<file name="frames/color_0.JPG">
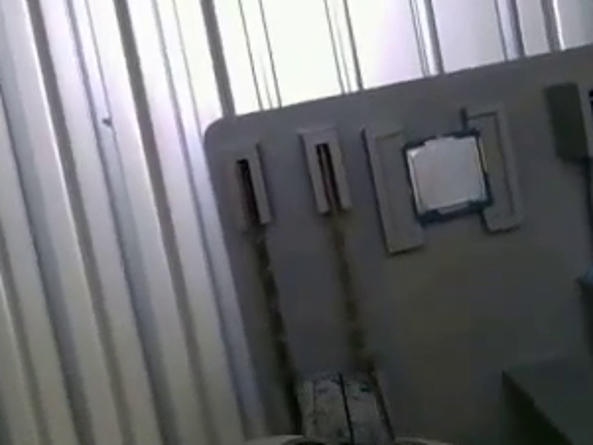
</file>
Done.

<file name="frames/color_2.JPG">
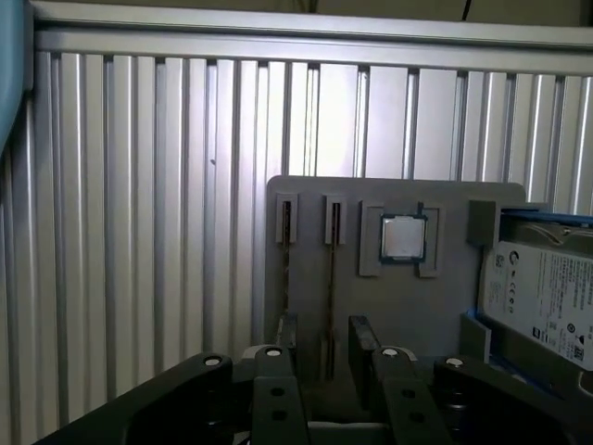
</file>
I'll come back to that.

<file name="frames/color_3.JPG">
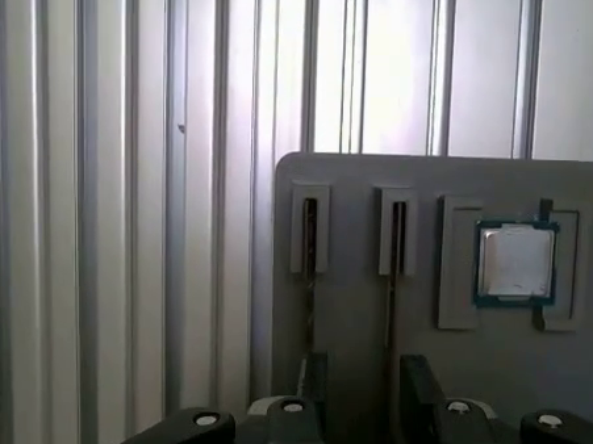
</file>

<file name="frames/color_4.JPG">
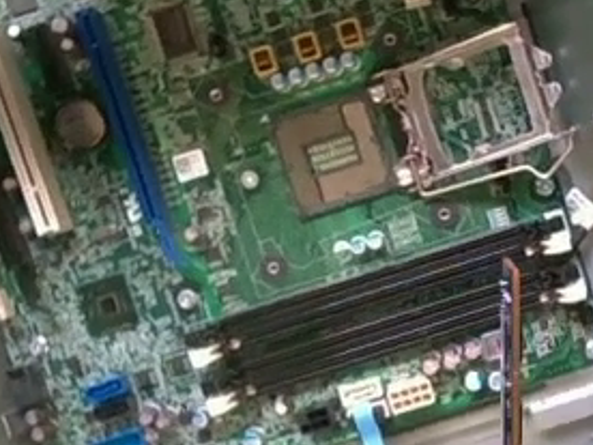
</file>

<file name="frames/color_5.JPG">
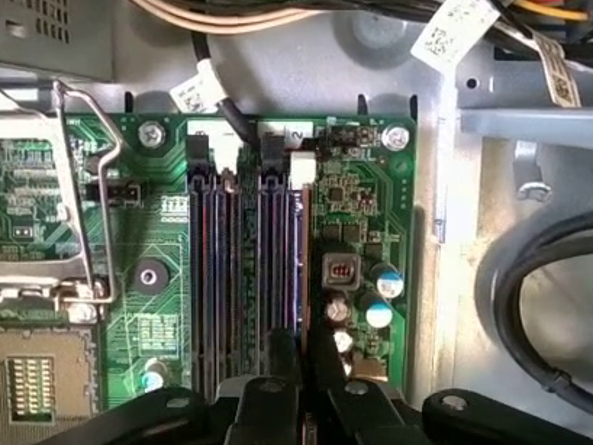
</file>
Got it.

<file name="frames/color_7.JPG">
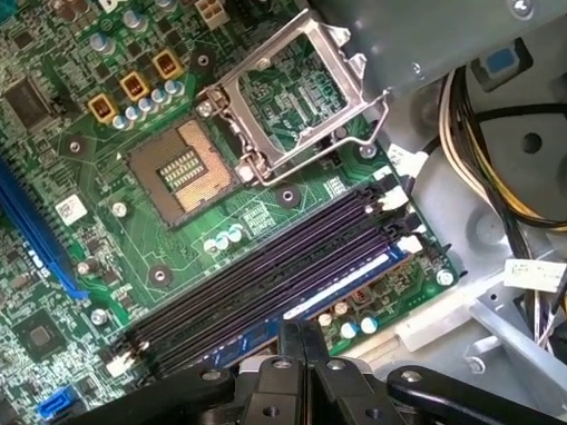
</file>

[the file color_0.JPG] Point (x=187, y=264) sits thirty-seven centimetres from the camera.
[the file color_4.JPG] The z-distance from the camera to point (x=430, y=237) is thirty-five centimetres.
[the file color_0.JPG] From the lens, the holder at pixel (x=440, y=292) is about thirty-seven centimetres away.
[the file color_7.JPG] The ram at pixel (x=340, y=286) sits twenty centimetres from the camera.
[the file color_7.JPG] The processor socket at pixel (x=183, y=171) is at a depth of twenty-one centimetres.
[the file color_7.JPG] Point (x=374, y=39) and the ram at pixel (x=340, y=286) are ten centimetres apart.
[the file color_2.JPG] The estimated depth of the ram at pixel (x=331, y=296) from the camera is twenty-nine centimetres.
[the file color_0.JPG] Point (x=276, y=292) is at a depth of thirty-six centimetres.
